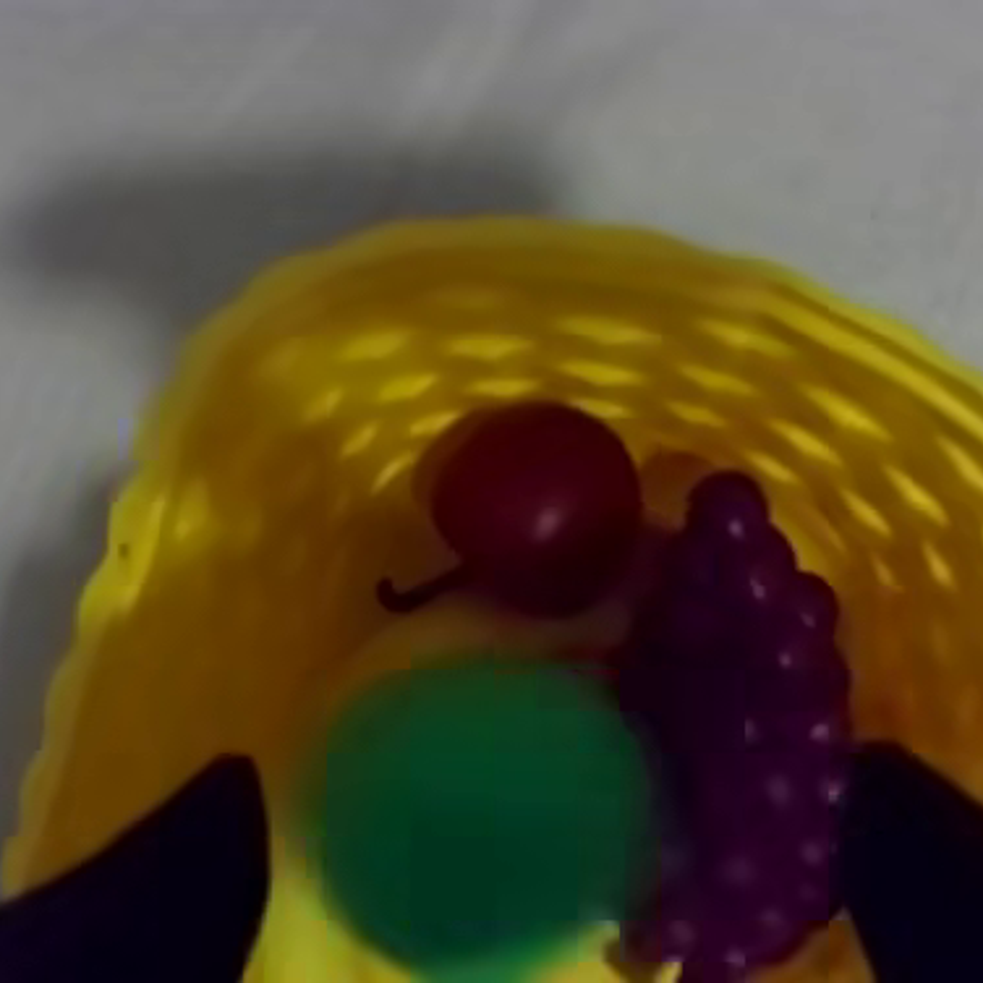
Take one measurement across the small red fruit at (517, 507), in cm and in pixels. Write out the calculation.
Physical size ~ 4.9 cm
Endpoints: (432, 505), (641, 512)
Apparent size = sqrt((641 - 432)**2 + (512 - 505)**2) = 209 px
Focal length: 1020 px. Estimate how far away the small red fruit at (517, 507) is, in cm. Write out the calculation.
Distance = focal length * physical size / apparent size = 1020 * 4.9 / 209 = 23.9 cm
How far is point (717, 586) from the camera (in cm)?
22.4
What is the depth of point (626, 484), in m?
0.239
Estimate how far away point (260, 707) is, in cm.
22.8
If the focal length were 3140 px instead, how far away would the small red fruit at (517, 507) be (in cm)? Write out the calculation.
Distance = focal length * physical size / apparent size = 3140 * 4.9 / 209 = 73.6 cm
